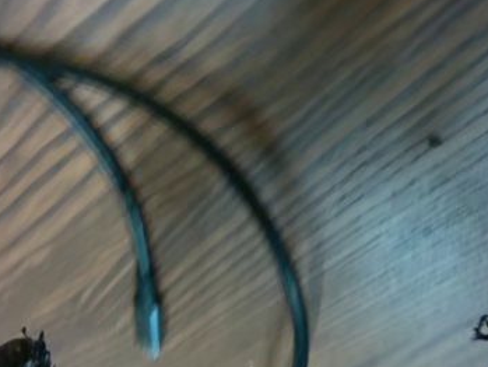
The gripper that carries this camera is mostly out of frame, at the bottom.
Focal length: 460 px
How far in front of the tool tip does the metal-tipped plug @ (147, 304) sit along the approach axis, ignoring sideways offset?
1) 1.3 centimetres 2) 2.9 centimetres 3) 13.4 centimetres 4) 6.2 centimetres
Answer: 4) 6.2 centimetres
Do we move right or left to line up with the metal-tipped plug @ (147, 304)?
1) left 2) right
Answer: 1) left
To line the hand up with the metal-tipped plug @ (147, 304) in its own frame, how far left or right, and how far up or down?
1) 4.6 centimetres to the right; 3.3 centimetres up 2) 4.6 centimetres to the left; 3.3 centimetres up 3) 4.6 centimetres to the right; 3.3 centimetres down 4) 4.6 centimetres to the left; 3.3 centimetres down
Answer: 4) 4.6 centimetres to the left; 3.3 centimetres down
